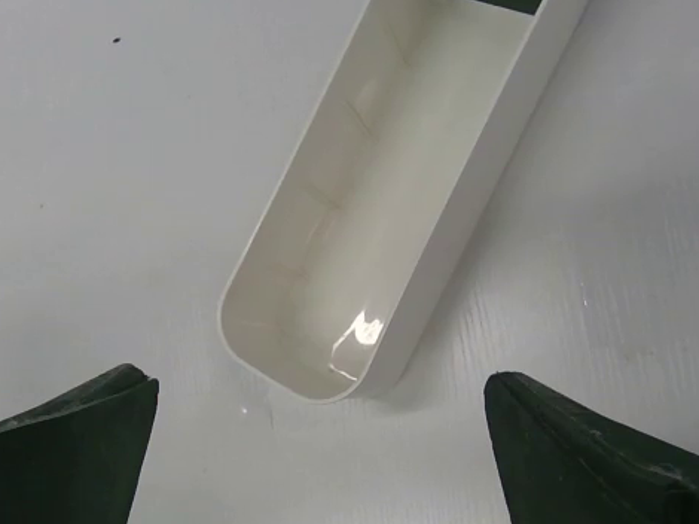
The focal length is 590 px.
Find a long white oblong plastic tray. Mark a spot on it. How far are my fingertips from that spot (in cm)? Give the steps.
Where the fingertips would meet: pixel (318, 378), depth ≈ 14.9 cm
Long white oblong plastic tray: pixel (458, 250), depth ≈ 36.0 cm
Ahead = object depth - fingertip depth = 36.0 - 14.9 = 21.1 cm
Right of the fingertips ≈ 8.3 cm
Down from the fingertips ≈ -5.2 cm
Distance = sqrt(ahead^2 + right^2 + down^2) = sqrt(21.1^2 + 8.3^2 + (-5.2)^2) = 23.3 cm
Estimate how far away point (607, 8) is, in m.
0.361
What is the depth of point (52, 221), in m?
0.516
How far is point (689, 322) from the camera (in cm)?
32.3
